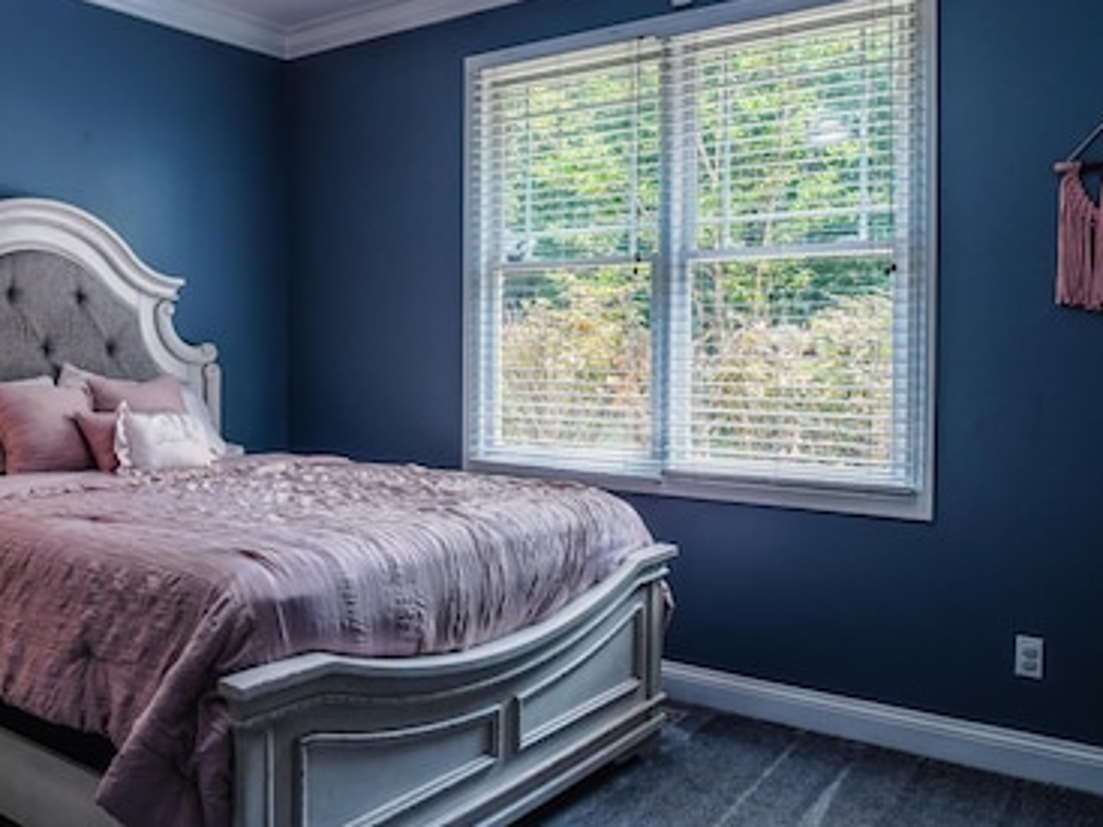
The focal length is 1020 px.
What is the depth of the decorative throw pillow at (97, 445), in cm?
334.2
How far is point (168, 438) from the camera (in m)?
3.41
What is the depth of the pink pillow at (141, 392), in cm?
365.0
